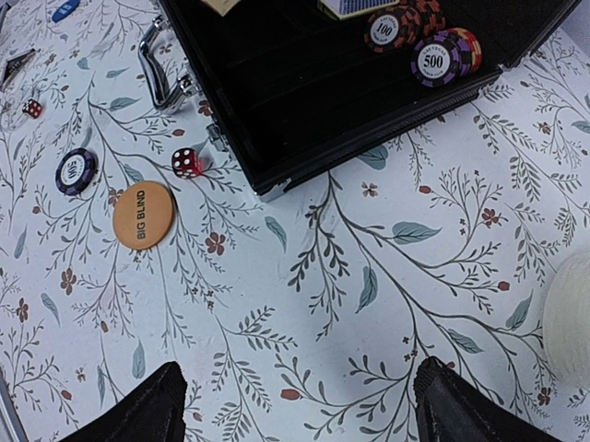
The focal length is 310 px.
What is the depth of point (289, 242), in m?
0.19
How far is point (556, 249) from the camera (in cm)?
17.6
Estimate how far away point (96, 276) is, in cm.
18.8
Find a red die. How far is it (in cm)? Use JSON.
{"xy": [187, 166], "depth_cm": 19.1}
